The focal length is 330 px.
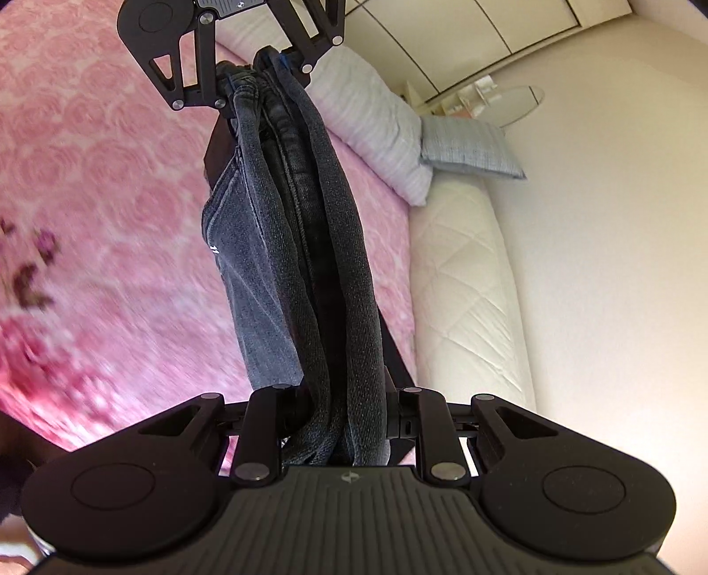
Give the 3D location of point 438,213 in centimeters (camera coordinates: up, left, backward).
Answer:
(30.0, -30.5, -107.6)

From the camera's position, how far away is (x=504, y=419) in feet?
0.270

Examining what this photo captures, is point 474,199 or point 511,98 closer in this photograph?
point 474,199

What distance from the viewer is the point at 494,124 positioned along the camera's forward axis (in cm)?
143.1

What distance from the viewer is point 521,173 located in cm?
103.2

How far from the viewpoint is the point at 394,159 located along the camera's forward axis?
3.318 ft

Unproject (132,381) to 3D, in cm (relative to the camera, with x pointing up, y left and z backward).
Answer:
(-10.1, 27.3, -34.0)

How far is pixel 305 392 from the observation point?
10.4 centimetres

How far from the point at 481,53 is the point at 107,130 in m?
2.231

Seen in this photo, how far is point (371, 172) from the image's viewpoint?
1.071 meters

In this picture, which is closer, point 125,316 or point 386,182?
point 125,316

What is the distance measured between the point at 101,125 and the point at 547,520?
2.207 ft

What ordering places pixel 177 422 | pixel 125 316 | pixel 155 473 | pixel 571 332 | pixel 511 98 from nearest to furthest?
pixel 155 473
pixel 177 422
pixel 125 316
pixel 571 332
pixel 511 98

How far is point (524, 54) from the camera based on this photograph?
1.543 m

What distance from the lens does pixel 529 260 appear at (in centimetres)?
97.7

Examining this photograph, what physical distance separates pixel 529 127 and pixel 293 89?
162.7 centimetres

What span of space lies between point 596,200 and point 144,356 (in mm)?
1318

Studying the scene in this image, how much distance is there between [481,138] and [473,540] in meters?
1.351

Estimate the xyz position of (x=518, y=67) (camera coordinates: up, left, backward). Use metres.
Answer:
(1.539, -1.113, -1.547)

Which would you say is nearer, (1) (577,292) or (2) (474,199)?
(1) (577,292)

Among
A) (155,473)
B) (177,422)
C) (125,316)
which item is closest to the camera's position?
(155,473)

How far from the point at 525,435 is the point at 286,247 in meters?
0.095

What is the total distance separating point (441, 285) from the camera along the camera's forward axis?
2.991 feet
